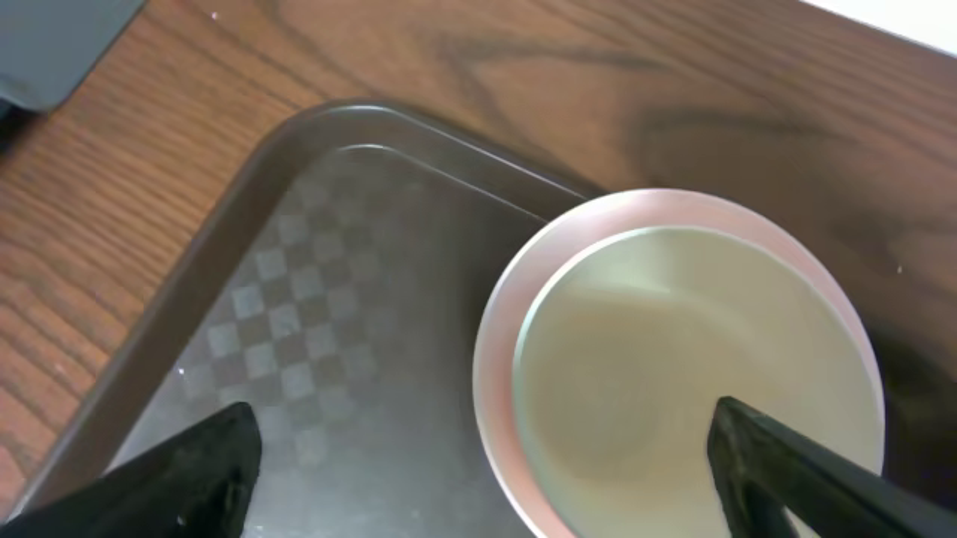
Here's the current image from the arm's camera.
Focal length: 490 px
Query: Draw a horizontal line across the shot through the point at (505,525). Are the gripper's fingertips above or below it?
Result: above
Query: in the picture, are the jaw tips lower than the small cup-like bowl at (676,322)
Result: yes
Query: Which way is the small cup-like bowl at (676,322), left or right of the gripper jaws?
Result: right
